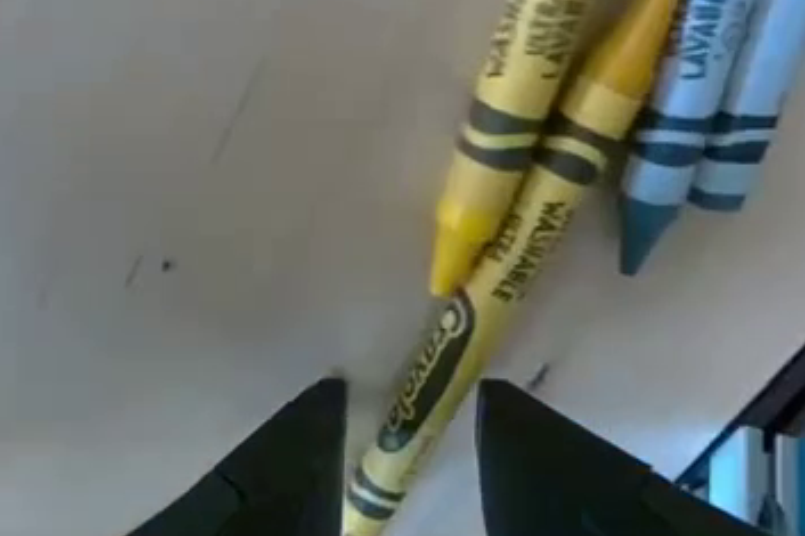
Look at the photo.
Question: To center the yellow crayon at (596, 112) on the gripper's axis, what sideways and vertical motion is required? In cm, please. Answer in a sentence.
Answer: Go 2.0 cm to the right and 4.5 cm up.

